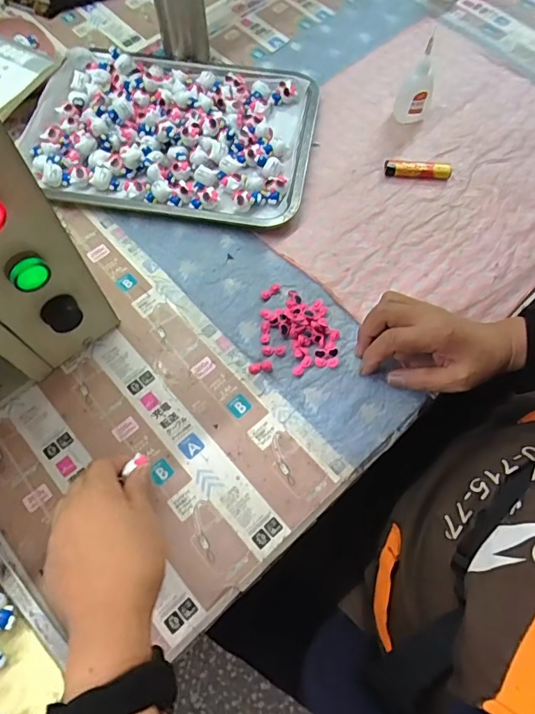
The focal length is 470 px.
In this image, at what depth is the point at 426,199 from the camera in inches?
21.94

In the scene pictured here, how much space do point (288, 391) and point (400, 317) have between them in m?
0.131

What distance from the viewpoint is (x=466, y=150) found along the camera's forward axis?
0.581 meters

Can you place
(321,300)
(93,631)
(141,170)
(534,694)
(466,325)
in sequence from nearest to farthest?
(534,694)
(93,631)
(466,325)
(321,300)
(141,170)

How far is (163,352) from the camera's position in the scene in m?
0.489

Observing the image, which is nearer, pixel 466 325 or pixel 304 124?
pixel 466 325

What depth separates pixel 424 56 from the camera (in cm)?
52.7

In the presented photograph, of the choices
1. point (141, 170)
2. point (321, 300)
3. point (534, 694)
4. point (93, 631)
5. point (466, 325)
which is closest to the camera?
point (534, 694)

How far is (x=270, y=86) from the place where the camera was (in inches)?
23.63

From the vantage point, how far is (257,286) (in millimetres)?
518

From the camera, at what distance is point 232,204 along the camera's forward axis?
53.9 centimetres

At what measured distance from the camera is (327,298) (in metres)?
0.506

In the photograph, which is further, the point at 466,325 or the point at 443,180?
the point at 443,180

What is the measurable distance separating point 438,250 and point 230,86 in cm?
33.5

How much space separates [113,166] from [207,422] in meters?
0.332

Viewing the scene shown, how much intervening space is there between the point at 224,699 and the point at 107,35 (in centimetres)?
122.9

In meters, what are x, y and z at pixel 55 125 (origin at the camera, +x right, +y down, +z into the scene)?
(-0.264, -0.288, 0.580)

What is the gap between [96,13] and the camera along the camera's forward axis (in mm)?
676

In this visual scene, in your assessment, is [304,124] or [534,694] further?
[304,124]

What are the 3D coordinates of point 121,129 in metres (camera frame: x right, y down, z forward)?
(-0.177, -0.275, 0.564)

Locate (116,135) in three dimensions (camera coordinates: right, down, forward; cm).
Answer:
(-18.2, -26.9, 56.4)

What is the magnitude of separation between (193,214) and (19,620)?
420 millimetres

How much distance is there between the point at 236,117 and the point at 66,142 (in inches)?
8.35
